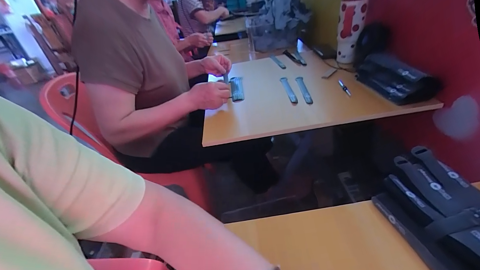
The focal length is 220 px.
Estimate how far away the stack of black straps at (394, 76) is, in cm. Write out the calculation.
Edges: (362, 62), (432, 97)
Real span ≈ 23.3 cm
Span in the image = sqrt((432 - 362)^2 + (97 - 62)^2) = 78 px
Distance from the camera = focal length * real span / span in the image = 220 * 23.3 / 78 = 65.7 cm
